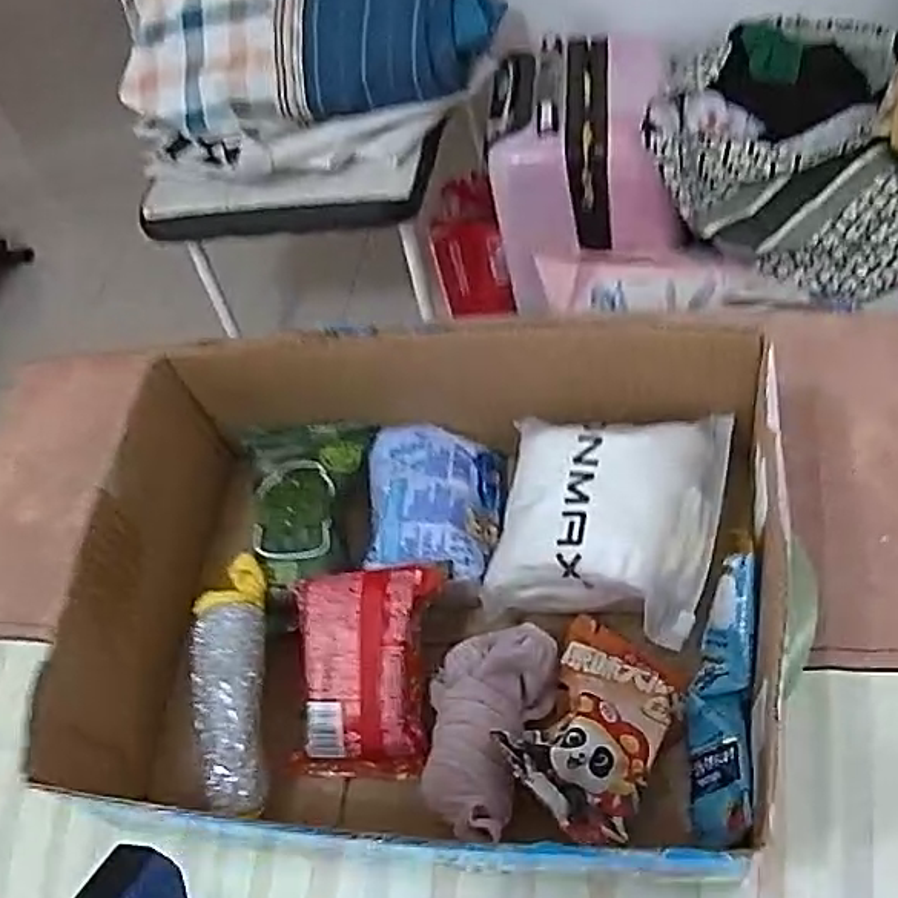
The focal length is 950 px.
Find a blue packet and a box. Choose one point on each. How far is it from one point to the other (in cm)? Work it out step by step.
Blue packet: at (432, 487), depth ~ 49.7 cm
Box: at (108, 722), depth ~ 44.2 cm
Difference in the image plane ~ 20.4 cm
Depth difference = 49.7 - 44.2 = 5.5 cm
Distance = sqrt(difference in the image plane**2 + depth difference**2) = sqrt(20.4**2 + 5.5**2) = 21.1 cm
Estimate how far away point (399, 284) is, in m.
1.603
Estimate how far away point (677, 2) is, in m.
1.079
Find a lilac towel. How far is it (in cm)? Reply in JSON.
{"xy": [491, 688], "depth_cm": 44.4}
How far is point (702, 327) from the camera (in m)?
0.442
